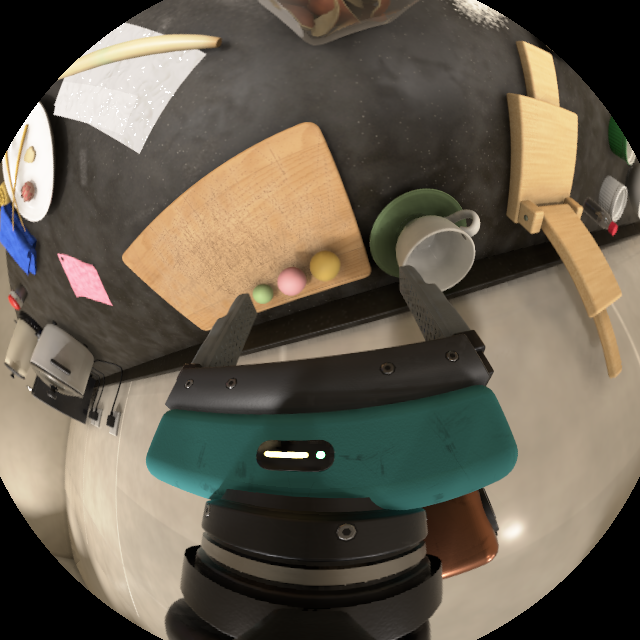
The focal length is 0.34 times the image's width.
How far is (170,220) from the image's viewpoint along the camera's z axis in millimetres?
179

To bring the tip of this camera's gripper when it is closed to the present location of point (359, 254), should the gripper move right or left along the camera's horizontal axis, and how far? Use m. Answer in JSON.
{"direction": "right", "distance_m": 0.044}

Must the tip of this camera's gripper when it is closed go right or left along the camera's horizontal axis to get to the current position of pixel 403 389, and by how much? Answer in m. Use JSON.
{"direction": "right", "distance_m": 0.020}

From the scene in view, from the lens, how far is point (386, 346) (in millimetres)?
267

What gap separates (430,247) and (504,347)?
0.159 meters

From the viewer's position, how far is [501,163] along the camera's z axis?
14.0 cm

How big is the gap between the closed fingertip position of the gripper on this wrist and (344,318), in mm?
153

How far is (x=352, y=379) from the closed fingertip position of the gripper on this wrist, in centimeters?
10.0

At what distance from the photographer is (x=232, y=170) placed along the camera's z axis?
0.152m

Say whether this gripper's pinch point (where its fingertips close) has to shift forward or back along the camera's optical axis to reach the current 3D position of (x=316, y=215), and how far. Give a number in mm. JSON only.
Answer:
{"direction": "forward", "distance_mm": 49}

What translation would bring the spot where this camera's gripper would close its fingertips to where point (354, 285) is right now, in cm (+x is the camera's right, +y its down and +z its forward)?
(4.7, -2.9, 15.3)

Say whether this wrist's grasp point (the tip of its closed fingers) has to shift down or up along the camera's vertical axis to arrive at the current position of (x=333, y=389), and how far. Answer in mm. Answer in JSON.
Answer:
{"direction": "down", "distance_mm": 40}

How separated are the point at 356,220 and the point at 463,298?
18.5 cm

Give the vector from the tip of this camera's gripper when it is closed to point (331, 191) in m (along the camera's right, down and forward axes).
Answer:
(0.009, -0.101, 0.028)

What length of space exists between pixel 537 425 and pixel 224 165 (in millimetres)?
420

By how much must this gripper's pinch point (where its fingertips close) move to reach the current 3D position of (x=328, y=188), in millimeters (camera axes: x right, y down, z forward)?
(6, -103, 26)

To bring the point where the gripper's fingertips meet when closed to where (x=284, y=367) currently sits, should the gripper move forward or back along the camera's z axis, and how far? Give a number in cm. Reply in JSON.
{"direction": "back", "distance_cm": 8.4}

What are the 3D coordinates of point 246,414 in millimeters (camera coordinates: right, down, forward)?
(-22, 28, 57)

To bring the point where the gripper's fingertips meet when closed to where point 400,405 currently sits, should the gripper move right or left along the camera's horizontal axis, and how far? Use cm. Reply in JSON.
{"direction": "right", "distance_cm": 1.8}

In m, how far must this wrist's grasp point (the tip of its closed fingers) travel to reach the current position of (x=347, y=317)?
0.153
